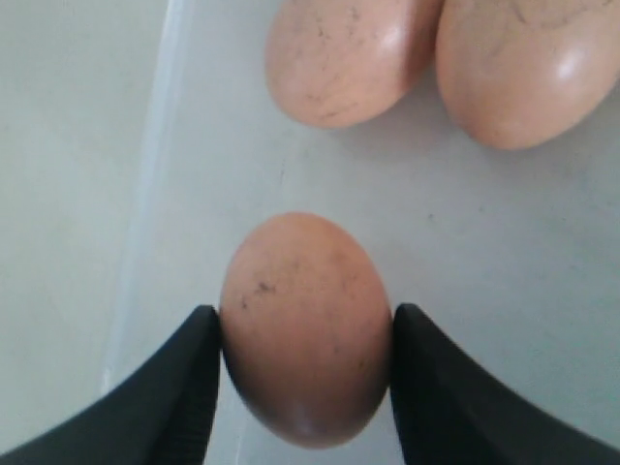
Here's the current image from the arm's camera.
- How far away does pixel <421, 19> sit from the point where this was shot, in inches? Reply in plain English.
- The depth of pixel <421, 19> is 4.7 inches.
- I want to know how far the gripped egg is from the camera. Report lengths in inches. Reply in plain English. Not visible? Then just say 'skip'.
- The range from the camera to the gripped egg is 4.1 inches.
